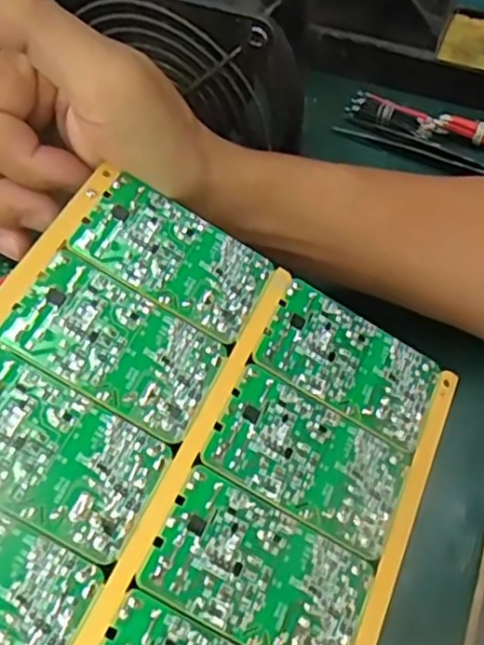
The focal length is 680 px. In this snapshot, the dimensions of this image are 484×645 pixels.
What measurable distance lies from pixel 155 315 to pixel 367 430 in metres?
0.079

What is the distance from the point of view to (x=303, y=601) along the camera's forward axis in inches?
7.77

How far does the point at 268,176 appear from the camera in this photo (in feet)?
0.858

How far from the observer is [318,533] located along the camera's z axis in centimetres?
20.7

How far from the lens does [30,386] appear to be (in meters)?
0.197

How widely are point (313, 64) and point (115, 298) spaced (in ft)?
0.932

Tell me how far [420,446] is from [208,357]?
0.255ft

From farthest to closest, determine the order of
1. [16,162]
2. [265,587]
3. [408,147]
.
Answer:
[408,147]
[16,162]
[265,587]

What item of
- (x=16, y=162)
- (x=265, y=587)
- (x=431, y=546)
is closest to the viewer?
(x=265, y=587)

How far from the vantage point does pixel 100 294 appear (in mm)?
215

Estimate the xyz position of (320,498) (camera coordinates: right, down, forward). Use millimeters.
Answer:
(24, 54, 212)

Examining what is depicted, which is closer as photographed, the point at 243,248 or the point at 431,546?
the point at 243,248

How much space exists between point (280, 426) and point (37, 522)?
7.6cm

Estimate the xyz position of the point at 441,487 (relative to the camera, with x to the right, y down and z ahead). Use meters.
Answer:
(0.082, 0.067, 0.280)

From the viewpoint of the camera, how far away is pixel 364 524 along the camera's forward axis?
0.697 feet

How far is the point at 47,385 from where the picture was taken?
19.9cm

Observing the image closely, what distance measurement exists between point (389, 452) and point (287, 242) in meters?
0.095

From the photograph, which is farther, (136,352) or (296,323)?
(296,323)

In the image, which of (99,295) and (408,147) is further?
(408,147)

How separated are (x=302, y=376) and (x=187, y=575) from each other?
0.072 m

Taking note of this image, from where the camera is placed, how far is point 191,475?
202 millimetres

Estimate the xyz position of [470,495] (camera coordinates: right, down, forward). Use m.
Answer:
(0.093, 0.070, 0.279)

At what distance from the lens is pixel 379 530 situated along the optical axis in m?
0.213
